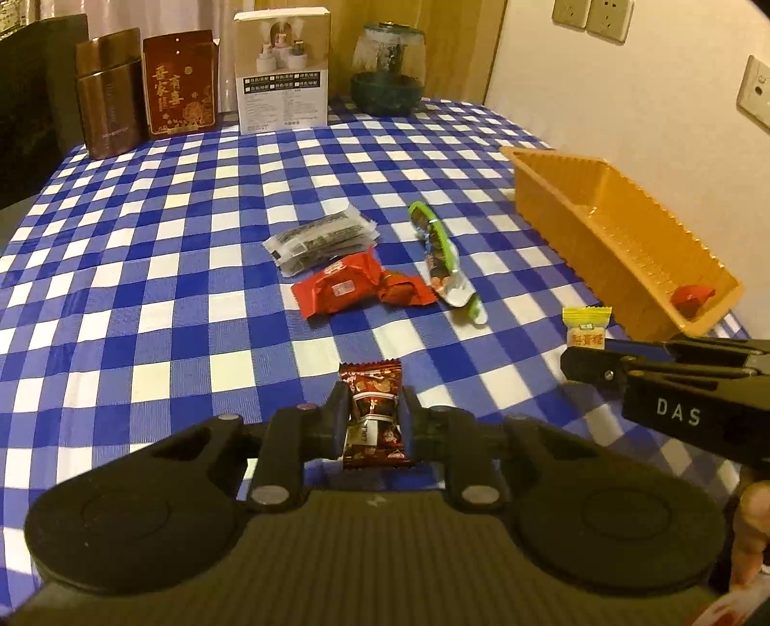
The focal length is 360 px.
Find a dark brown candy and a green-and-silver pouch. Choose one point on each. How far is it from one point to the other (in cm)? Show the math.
Dark brown candy: pixel (372, 414), depth ≈ 14.3 cm
Green-and-silver pouch: pixel (445, 260), depth ≈ 25.7 cm
Offset across the image ≈ 9.4 cm
Depth offset = 25.7 - 14.3 = 11.4 cm
Straight-line distance = √(offset across the image² + depth offset²) = √(9.4² + 11.4²) = 14.8 cm
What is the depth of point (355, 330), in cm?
24.4
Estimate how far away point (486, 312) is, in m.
0.265
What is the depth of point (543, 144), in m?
0.579
